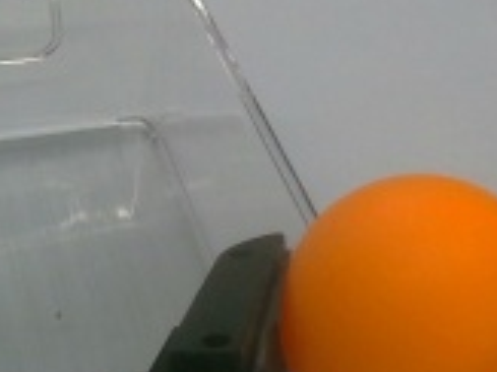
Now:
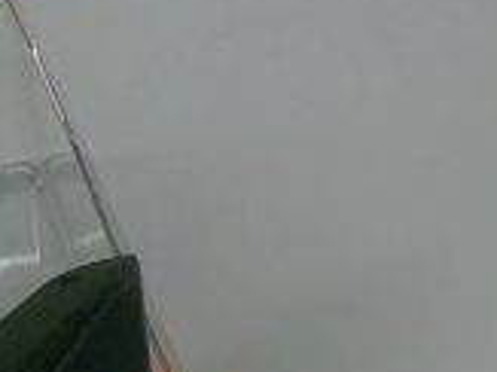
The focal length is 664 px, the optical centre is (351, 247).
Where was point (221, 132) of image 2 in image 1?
[312, 109]
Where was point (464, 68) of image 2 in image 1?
out of view
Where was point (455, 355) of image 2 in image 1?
out of view
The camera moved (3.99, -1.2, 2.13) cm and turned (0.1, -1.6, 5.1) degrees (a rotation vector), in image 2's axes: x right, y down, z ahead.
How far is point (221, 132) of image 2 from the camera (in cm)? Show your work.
In image 1: (312, 109)
Lens distortion: small
With the camera's turn undone = (312, 109) rotated by (-0.1, 1.6, -5.1) degrees = (319, 114)
Shift in x = 319 - 221 = 98 px
Pixels from centre = 319 - 351 = -32 px
Depth = (focal length * move right - pixels from centre * move ahead) / shift = (664 * 3.99 - (-32) * 2.13) / 98 = (2649.36 - (-68.16)) / 98 = 2717.52 / 98 = 27.7 cm
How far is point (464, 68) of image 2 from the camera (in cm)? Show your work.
In image 1: out of view, so can't triangulate
Estimated depth ≈ 33.9 cm
